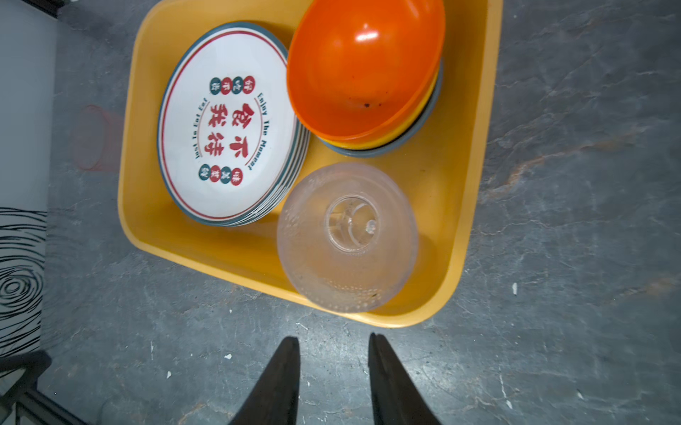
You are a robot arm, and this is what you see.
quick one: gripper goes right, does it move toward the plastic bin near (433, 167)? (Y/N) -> Y.
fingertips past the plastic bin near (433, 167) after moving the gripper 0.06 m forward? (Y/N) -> N.
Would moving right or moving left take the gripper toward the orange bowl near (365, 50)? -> Right.
